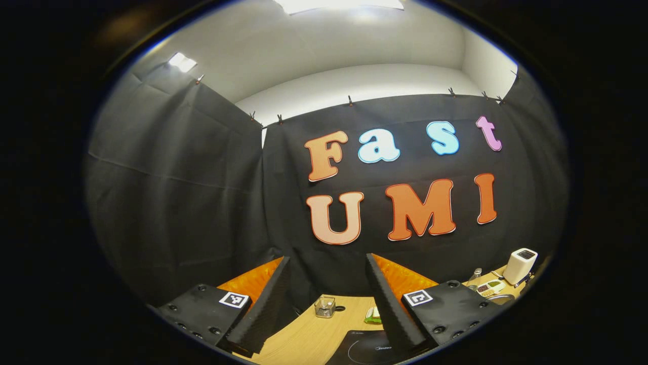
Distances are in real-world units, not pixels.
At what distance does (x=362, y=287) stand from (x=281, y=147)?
1.112 metres

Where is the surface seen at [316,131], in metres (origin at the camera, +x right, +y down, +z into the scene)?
(-0.045, -0.371, 0.951)

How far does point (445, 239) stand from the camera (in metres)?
0.547

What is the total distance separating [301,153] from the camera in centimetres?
95.8

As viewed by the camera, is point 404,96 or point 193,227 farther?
point 404,96

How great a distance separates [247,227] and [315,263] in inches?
18.14

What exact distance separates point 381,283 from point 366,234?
68.2cm

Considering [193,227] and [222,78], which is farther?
[222,78]

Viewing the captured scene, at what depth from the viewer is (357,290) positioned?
68.7cm

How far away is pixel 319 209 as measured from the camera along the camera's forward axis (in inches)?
33.34

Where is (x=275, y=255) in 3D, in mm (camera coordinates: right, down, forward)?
(-309, 519, 903)

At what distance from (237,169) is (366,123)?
809 millimetres

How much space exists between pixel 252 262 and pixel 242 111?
1157 mm

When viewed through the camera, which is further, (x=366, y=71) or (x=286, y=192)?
(x=366, y=71)

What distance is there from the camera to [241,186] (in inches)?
34.43

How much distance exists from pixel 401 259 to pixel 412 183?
41.3 cm

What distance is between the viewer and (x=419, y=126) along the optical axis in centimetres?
67.4

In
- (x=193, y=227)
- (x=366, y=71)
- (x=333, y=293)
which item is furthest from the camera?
(x=366, y=71)

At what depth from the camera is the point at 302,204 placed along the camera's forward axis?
2.954ft

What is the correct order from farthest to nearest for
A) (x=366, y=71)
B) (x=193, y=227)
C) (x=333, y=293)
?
(x=366, y=71), (x=333, y=293), (x=193, y=227)

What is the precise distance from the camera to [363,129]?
2.663 ft

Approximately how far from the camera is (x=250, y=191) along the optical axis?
0.932 metres

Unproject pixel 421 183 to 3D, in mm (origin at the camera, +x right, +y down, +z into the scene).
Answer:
(441, -1, 630)
